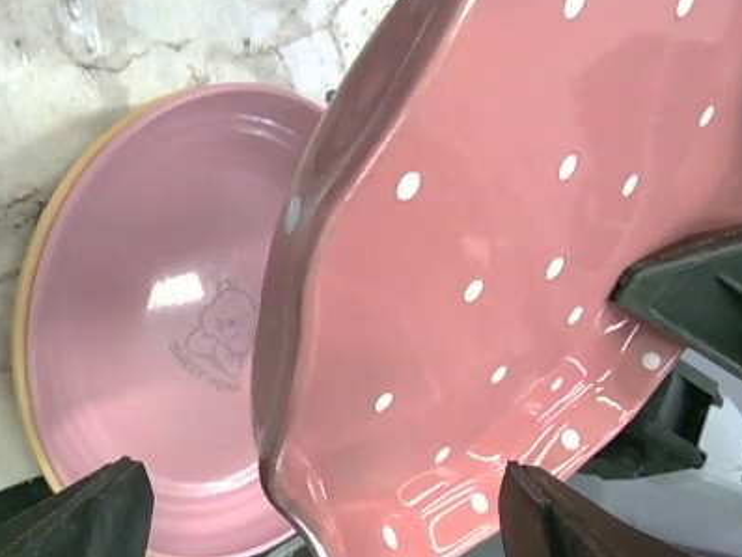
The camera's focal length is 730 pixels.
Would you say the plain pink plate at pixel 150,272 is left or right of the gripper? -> left
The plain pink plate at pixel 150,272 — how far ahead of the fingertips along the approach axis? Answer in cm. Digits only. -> 13.8
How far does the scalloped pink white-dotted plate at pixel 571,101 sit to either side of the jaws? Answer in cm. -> 5.3 right
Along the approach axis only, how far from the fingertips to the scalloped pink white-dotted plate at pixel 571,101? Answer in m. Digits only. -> 0.068
